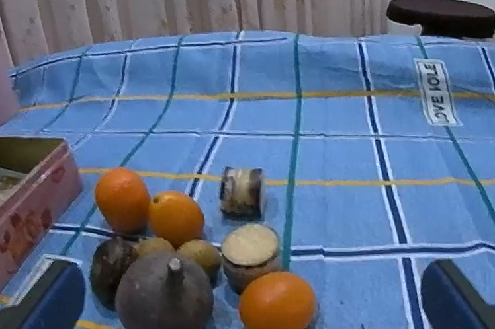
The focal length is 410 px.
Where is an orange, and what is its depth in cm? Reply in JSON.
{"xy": [279, 306], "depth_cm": 18.4}
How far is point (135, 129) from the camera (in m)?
0.437
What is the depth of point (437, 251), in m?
0.230
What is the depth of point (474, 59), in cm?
41.7
